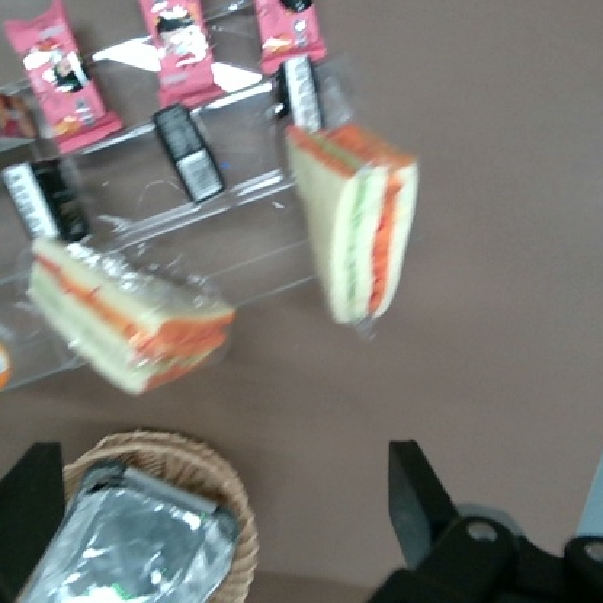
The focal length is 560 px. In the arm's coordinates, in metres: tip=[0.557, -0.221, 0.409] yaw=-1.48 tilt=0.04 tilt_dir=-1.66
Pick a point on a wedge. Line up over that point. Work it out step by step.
Wedge: at (355, 237)
Going straight down, the gripper lands at: (242, 252)
Offset right in the image ≈ 0.072 m
Offset up in the image ≈ 0.037 m
Image right, in the arm's axes = (cos(yaw), sin(yaw)) = (cos(-1.48), sin(-1.48)) = (0.091, -0.996)
Image up, in the arm's axes = (-sin(yaw), cos(yaw)) = (0.996, 0.091)
Move = offset right · image right + offset up · image up = 0.072 · (0.091, -0.996) + 0.037 · (0.996, 0.091) = (0.043, -0.068) m
New position = tip + move = (0.557, -0.221) + (0.043, -0.068) = (0.600, -0.289) m
Distance to move = √(0.043² + (-0.068)²) = 0.080 m
Lined up before the move (within 0.02 m)? 0.080 ≥ 0.02, so no
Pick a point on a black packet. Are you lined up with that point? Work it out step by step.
Black packet: at (298, 96)
Going straight down, the gripper lands at: (242, 252)
Offset right in the image ≈ 0.045 m
Offset up in the image ≈ 0.132 m
Image right, in the arm's axes = (cos(yaw), sin(yaw)) = (cos(-1.48), sin(-1.48)) = (0.091, -0.996)
Image up, in the arm's axes = (-sin(yaw), cos(yaw)) = (0.996, 0.091)
Move = offset right · image right + offset up · image up = 0.045 · (0.091, -0.996) + 0.132 · (0.996, 0.091) = (0.136, -0.033) m
New position = tip + move = (0.557, -0.221) + (0.136, -0.033) = (0.693, -0.254) m
Distance to move = √(0.136² + (-0.033)²) = 0.140 m
Lined up (within 0.02 m)? 0.140 ≥ 0.02, so no
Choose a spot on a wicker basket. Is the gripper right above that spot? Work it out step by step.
Wicker basket: at (225, 475)
Going straight down, the gripper lands at: (242, 252)
Offset right in the image ≈ -0.021 m
Offset up in the image ≈ -0.222 m
Image right, in the arm's axes = (cos(yaw), sin(yaw)) = (cos(-1.48), sin(-1.48)) = (0.091, -0.996)
Image up, in the arm's axes = (-sin(yaw), cos(yaw)) = (0.996, 0.091)
Move = offset right · image right + offset up · image up = -0.021 · (0.091, -0.996) + (-0.222) · (0.996, 0.091) = (-0.223, 0.001) m
New position = tip + move = (0.557, -0.221) + (-0.223, 0.001) = (0.334, -0.220) m
Distance to move = √((-0.223)² + 0.001²) = 0.223 m
Lined up (within 0.02 m)? 0.223 ≥ 0.02, so no
